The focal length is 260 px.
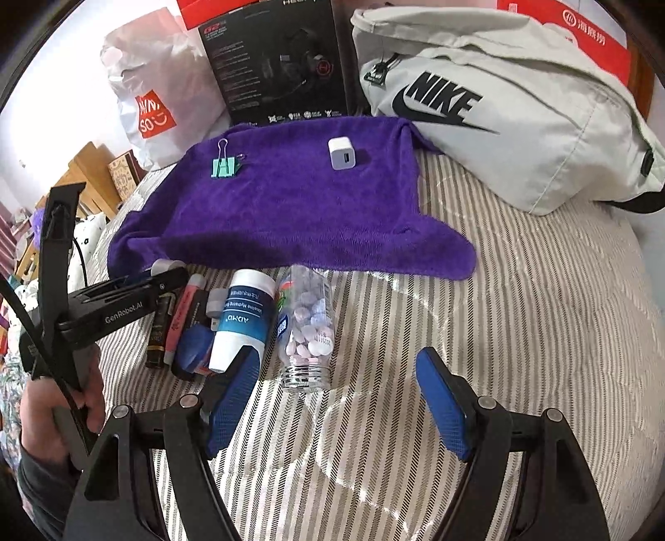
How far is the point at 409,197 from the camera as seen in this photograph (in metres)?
0.191

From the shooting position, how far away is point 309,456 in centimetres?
13.7

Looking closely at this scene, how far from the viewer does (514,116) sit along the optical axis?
0.486ft

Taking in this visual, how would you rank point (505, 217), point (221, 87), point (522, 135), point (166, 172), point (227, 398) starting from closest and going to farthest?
point (227, 398)
point (522, 135)
point (505, 217)
point (221, 87)
point (166, 172)

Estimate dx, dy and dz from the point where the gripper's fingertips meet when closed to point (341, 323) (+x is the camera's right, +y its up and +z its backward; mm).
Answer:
(2, 7, -53)

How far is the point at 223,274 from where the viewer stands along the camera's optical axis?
222 millimetres

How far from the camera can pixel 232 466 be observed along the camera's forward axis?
0.135 meters

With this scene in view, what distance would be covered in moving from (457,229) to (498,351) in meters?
0.114

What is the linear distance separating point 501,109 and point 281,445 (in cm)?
32.3

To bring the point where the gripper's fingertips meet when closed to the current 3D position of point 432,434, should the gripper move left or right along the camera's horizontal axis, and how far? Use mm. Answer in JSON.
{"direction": "right", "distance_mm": 58}

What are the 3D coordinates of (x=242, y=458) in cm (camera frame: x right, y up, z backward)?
(-6.6, -12.1, -13.8)

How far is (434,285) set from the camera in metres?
0.186

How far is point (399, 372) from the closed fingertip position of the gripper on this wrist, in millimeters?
54

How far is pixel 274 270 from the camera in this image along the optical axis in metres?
0.215

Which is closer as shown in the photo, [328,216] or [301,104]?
[328,216]

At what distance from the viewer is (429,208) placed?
228mm

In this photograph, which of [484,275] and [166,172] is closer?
[484,275]

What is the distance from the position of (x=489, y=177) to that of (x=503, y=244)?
78 mm

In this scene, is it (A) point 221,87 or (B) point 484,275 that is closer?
(B) point 484,275

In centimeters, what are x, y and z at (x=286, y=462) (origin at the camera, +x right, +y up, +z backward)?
(-3.4, -11.7, -13.6)

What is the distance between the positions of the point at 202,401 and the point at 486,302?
0.190 metres

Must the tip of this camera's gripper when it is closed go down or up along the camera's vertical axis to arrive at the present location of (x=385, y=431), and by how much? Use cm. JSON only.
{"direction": "down", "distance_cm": 5.6}

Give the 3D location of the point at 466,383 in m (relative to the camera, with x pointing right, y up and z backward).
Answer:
(0.047, -0.037, -0.080)

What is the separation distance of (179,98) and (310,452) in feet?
1.571

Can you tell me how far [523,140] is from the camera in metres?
0.156

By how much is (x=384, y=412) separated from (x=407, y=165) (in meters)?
0.208

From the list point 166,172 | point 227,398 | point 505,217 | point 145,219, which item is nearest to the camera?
point 227,398
